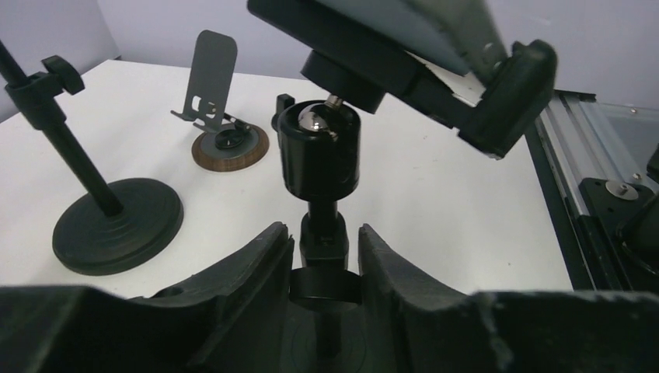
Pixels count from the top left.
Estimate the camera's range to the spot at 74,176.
15.1 in
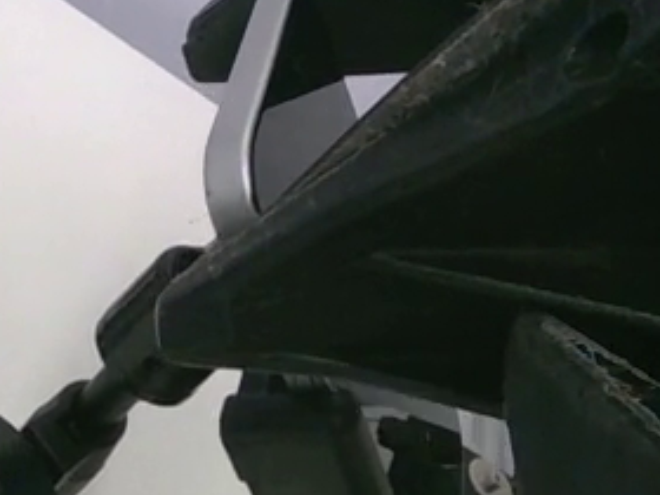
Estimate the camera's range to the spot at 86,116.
22.6 in
